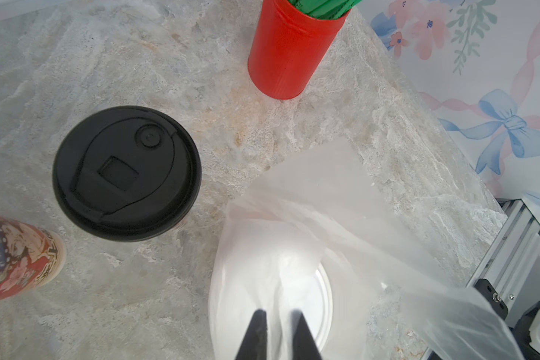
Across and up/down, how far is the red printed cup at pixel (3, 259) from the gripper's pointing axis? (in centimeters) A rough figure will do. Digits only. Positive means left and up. [20, -4]
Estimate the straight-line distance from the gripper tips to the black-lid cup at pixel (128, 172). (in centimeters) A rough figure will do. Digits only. 13
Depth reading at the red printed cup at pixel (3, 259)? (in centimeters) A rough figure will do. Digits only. 18
